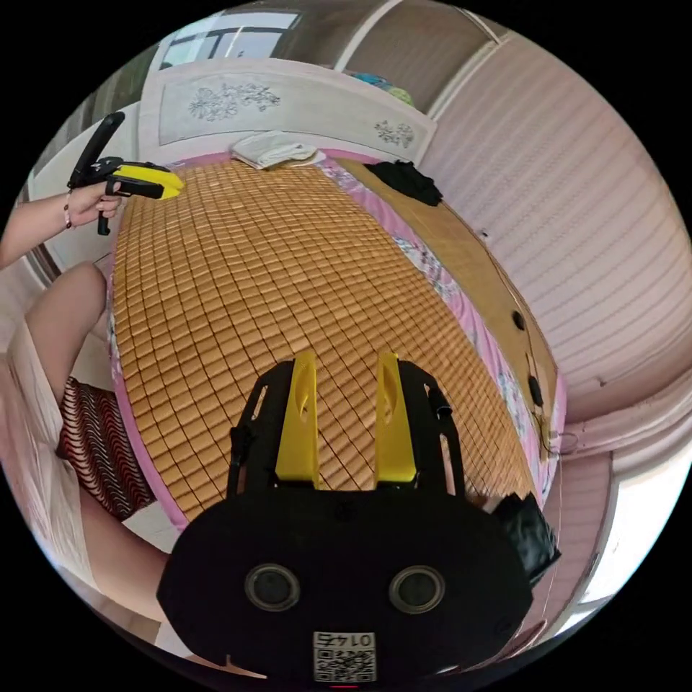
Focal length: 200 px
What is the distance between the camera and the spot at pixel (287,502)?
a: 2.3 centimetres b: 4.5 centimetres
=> b
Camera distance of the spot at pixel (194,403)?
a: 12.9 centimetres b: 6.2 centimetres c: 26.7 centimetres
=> c
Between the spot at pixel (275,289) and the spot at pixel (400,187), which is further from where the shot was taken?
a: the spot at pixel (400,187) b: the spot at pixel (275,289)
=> a
